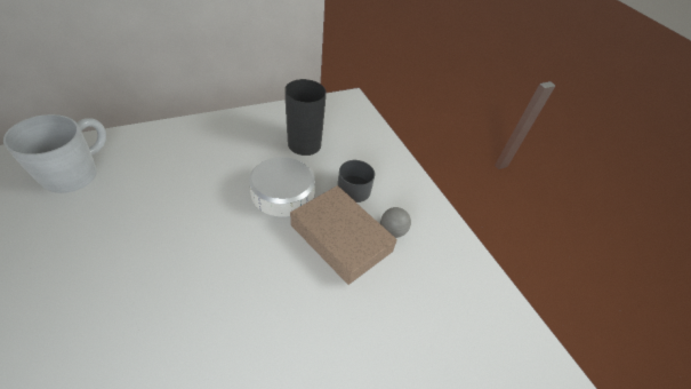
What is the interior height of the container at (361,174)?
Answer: 1.2 inches
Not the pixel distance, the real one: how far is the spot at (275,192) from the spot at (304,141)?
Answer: 4.5 inches
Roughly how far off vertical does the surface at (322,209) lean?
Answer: 90 deg
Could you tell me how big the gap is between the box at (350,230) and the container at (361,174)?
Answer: 0.3 inches
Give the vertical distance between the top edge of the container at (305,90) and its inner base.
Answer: 3.6 inches
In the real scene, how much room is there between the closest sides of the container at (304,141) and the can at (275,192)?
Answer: 1.7 inches
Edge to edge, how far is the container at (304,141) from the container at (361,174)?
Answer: 2.6 inches
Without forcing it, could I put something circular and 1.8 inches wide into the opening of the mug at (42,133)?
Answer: yes
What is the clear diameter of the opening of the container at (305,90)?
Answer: 2.1 inches
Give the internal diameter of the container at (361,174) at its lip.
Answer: 1.9 inches
